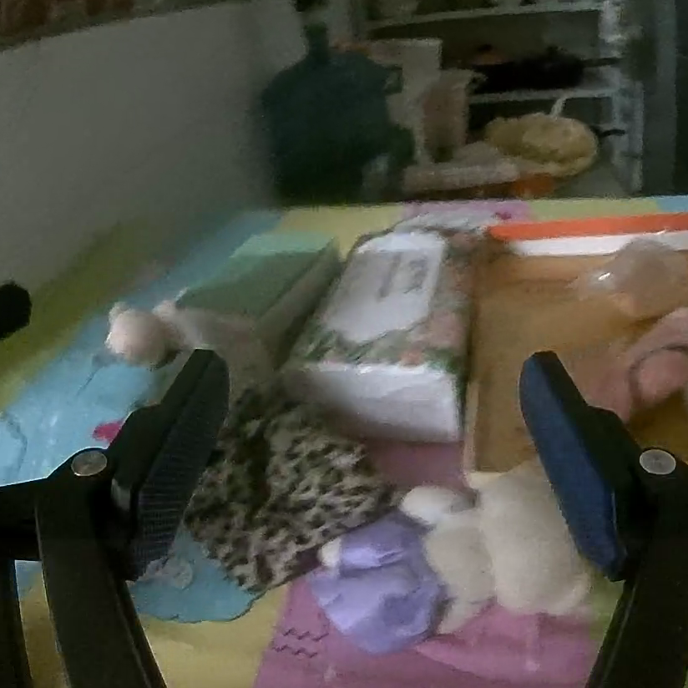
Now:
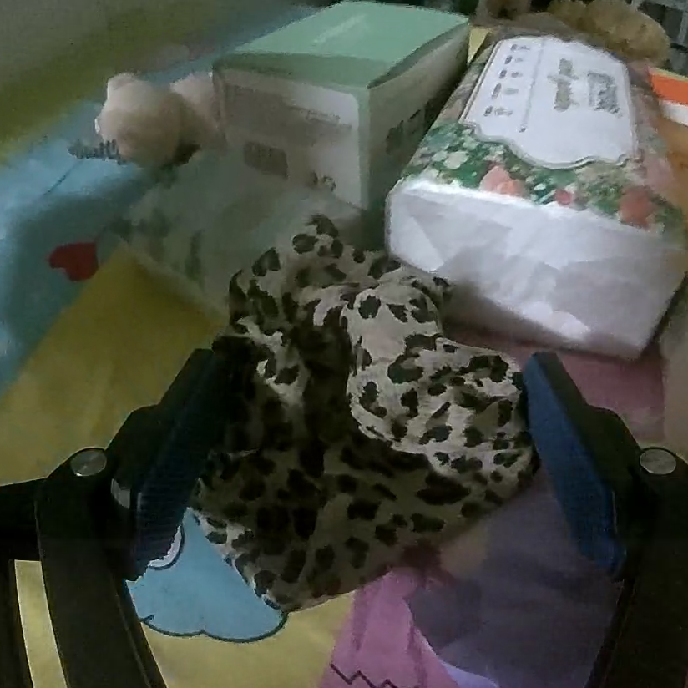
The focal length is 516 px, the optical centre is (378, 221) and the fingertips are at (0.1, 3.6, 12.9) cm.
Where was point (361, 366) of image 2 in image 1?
[272, 456]
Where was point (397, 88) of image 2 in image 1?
[283, 305]
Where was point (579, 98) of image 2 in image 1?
[396, 286]
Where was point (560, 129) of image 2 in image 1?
[375, 315]
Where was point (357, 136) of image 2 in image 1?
[262, 340]
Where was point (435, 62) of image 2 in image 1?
[308, 280]
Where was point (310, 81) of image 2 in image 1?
[231, 312]
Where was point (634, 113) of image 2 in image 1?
[435, 286]
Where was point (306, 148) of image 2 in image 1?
[238, 347]
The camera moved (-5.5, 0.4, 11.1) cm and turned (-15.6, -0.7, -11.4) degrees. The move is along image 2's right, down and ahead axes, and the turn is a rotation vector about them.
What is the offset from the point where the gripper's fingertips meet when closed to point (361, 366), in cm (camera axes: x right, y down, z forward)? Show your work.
Match in image 1: (272, 456)
Lens distortion: too large to triangulate
Depth ≈ 11.0 cm
Right of the camera = (x − centre x) × depth ÷ focal length = (361 − 378) × 11.0 ÷ 516 = -0.4 cm
Down from the camera = (y − centre y) × depth ÷ focal length = (366 − 221) × 11.0 ÷ 516 = 3.1 cm
Offset = (right, down, depth) − fingertips = (-0.4, 3.1, 11.0) − (0.1, 3.6, 12.9) = (-0.5, -0.5, -1.9) cm
Between the fingers? yes
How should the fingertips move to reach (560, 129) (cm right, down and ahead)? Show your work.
Match in image 1: (375, 315)
Lens distortion: small
Without the rotation = (375, 315) rotated by (15.6, 0.7, 11.4) degrees = (377, 172)
Disparity in x = 377 − 560 = -183 px
Pixels from centre = 377 − 378 = -1 px
Depth = (focal length × move right − pixels from centre × move ahead) ÷ disparity = (516 × (-5.5) − (-1) × 11.1) ÷ (-183) = (-2838 − (-11.1)) ÷ (-183) = -2826.9 ÷ (-183) = 15.4 cm
Right of the camera ≈ 5.8 cm
Down from the camera ≈ -2.9 cm
Offset = (right, down, depth) − fingertips = (5.8, -2.9, 15.4) − (0.1, 3.6, 12.9) = (5.7, -6.5, 2.5) cm
Between the fingers? no
